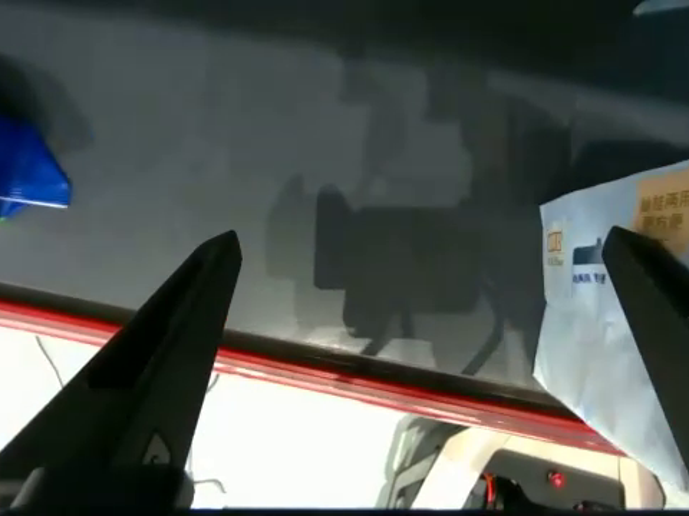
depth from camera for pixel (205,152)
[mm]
212 millimeters
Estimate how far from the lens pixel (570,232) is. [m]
0.157 meters
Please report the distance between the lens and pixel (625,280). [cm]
11.0 centimeters
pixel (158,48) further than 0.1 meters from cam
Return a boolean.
true
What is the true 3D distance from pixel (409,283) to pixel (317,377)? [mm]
57 millimeters
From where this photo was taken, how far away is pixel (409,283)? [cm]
20.0 centimeters
